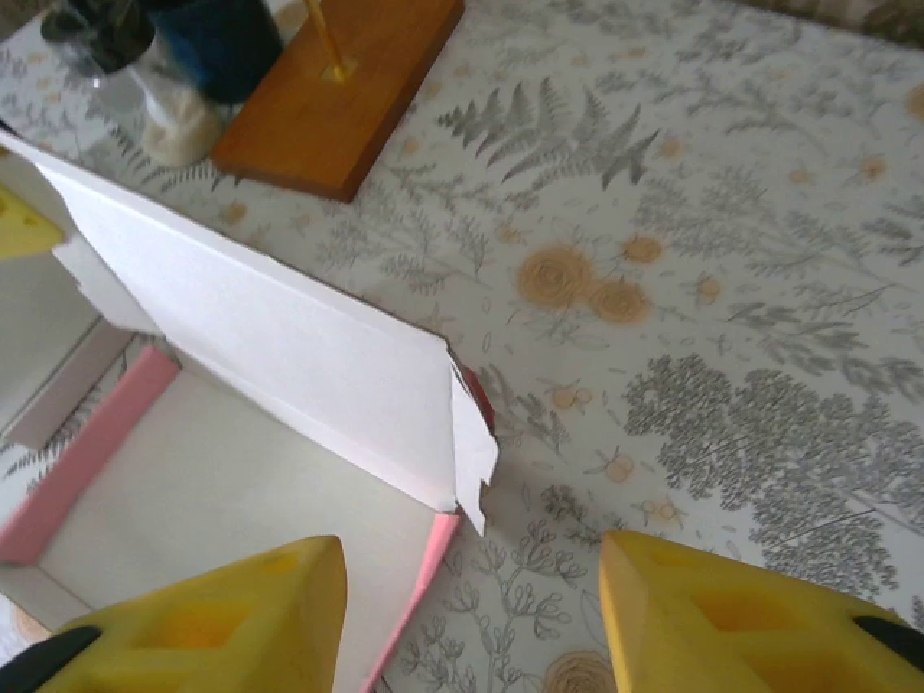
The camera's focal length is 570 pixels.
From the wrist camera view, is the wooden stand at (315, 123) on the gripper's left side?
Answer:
yes
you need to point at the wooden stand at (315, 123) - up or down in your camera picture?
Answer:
up
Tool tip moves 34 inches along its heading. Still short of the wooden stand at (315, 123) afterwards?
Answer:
no
